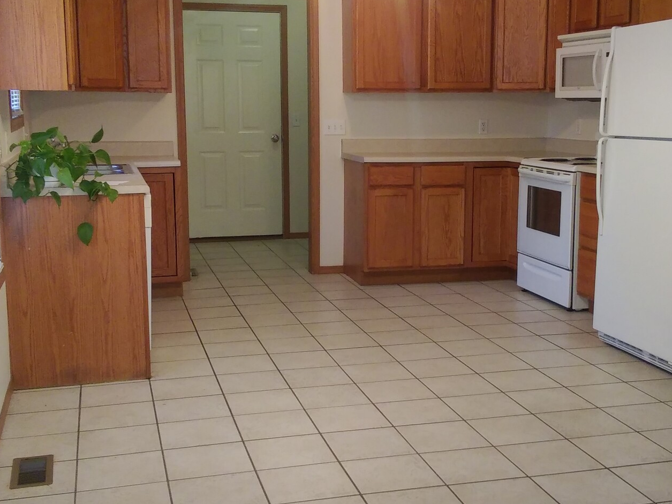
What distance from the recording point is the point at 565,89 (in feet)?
19.0

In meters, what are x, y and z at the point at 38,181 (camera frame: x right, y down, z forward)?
(-1.24, -0.29, 3.76)

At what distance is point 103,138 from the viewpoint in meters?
6.10

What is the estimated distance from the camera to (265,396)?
3.84m

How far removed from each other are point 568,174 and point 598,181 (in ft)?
2.75

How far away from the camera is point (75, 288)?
12.9 feet

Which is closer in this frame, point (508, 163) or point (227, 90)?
point (508, 163)

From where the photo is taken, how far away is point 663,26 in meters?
3.97

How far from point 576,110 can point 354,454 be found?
4.00 metres

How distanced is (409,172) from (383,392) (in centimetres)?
251

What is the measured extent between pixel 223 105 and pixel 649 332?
4742 millimetres

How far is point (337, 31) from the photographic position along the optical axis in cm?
641

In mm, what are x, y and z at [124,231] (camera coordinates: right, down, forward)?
(-929, -92, 3956)

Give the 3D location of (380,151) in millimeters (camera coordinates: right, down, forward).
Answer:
(332, -746, 6597)

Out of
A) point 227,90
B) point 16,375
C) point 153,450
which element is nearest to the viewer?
point 153,450

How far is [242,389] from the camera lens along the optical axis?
12.9 ft

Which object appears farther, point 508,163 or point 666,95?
point 508,163

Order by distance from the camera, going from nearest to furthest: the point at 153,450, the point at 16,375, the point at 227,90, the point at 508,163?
the point at 153,450, the point at 16,375, the point at 508,163, the point at 227,90

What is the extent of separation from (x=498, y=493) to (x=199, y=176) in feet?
18.1

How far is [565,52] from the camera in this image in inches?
227

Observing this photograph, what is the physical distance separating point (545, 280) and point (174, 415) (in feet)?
9.49

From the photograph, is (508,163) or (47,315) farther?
(508,163)

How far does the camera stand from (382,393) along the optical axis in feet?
12.7
